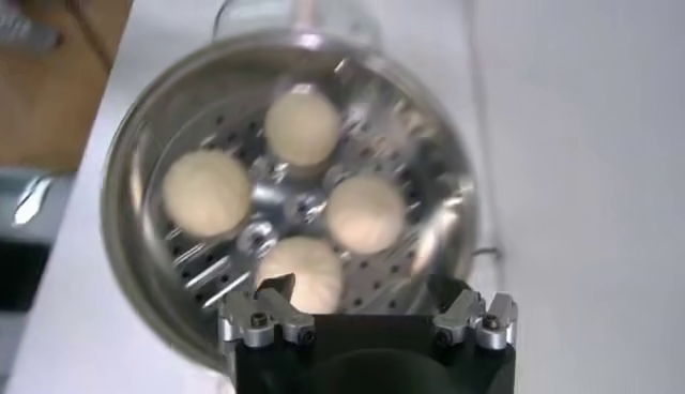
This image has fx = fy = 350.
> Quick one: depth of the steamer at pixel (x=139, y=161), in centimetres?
~29.1 centimetres
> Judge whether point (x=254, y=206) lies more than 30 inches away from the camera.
No
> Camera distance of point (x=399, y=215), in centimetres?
~33.0 centimetres
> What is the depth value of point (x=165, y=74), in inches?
~11.2 inches
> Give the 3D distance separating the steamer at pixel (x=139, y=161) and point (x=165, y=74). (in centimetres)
~7.5 centimetres
